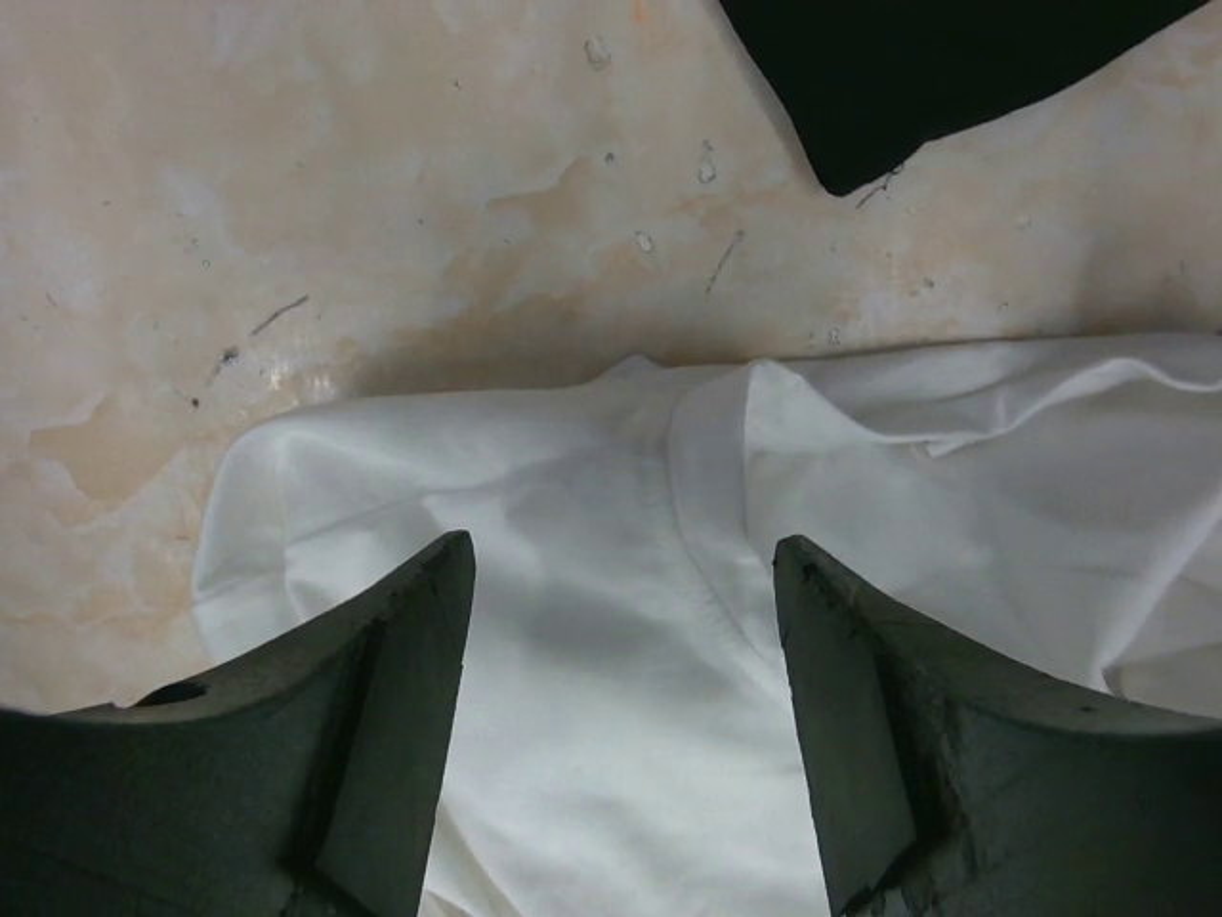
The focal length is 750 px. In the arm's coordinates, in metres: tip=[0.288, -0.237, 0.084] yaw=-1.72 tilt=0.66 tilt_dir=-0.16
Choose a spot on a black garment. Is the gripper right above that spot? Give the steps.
Black garment: at (875, 77)
Spot straight below the gripper: (625, 538)
Gap right in the picture ≈ 0.062 m
Gap up in the picture ≈ 0.103 m
Picture right, in the arm's axes = (cos(yaw), sin(yaw)) = (cos(-1.72), sin(-1.72)) = (-0.149, -0.989)
Picture up, in the arm's axes = (-sin(yaw), cos(yaw)) = (0.989, -0.149)
Move = gap right × picture right + gap up × picture up = 0.062 × (-0.149, -0.989) + 0.103 × (0.989, -0.149) = (0.093, -0.077) m
Target = tip + move = (0.288, -0.237) + (0.093, -0.077) = (0.381, -0.314) m
Length of the move = √(0.093² + (-0.077)²) = 0.121 m
Lined up (within 0.02 m)? 0.121 ≥ 0.02, so no
